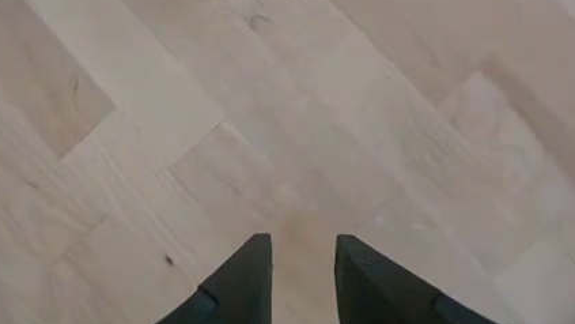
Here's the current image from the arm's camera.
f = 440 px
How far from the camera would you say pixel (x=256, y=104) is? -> About 10.3 inches
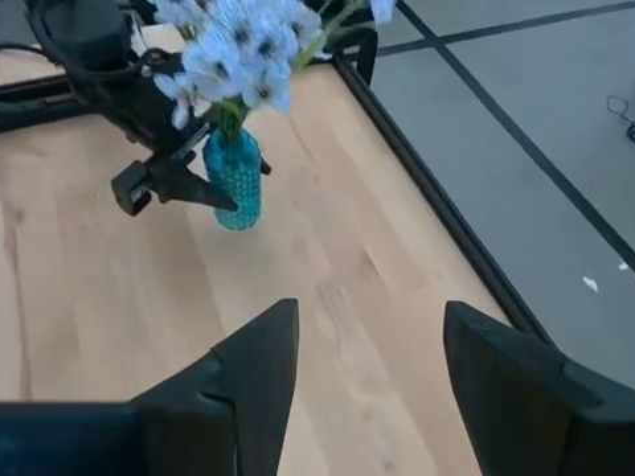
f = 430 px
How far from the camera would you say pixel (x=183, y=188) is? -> About 16.5 inches
